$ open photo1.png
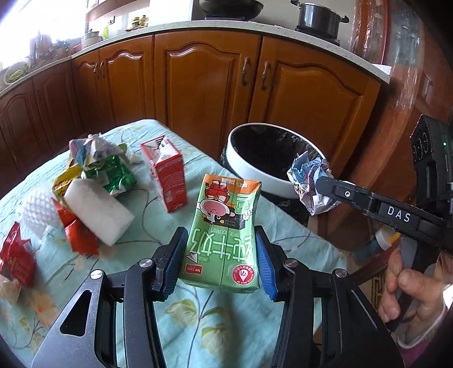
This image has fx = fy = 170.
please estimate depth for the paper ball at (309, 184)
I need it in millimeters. 175 millimetres
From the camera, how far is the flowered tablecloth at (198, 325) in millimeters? 121 millimetres
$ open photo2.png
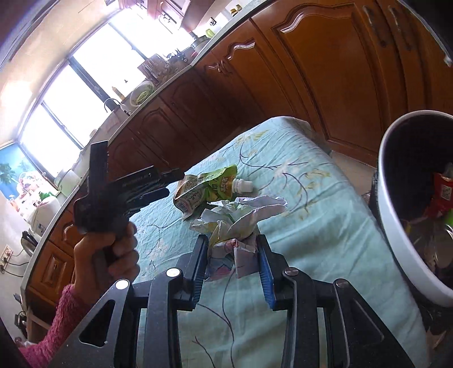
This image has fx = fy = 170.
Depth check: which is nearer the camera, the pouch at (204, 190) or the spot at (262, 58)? The pouch at (204, 190)
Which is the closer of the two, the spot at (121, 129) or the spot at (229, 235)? The spot at (229, 235)
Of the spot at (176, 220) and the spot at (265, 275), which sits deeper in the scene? The spot at (176, 220)
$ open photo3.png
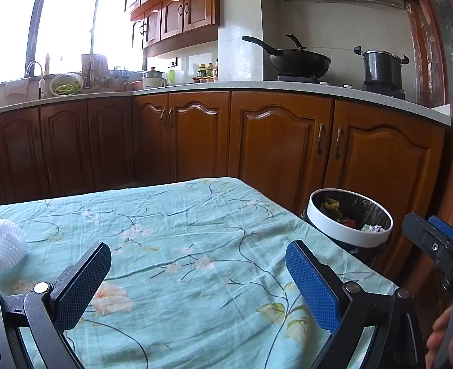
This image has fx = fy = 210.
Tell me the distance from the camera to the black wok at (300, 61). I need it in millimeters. 811 millimetres
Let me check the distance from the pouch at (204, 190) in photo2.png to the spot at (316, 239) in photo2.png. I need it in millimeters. 181 millimetres
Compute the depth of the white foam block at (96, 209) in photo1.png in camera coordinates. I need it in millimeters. 145 millimetres
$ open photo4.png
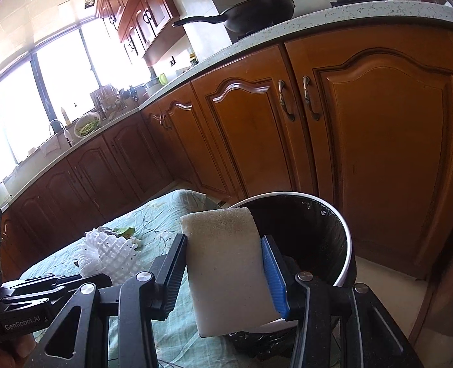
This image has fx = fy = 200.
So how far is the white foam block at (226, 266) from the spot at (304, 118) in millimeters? 460 millimetres
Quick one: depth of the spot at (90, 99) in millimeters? 1540 millimetres
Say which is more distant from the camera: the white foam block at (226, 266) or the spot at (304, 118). The spot at (304, 118)
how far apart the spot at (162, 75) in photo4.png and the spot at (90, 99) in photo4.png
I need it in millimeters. 965 millimetres
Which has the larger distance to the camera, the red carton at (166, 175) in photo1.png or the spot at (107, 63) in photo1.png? The spot at (107, 63) in photo1.png
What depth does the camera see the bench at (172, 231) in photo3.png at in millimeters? 334 millimetres
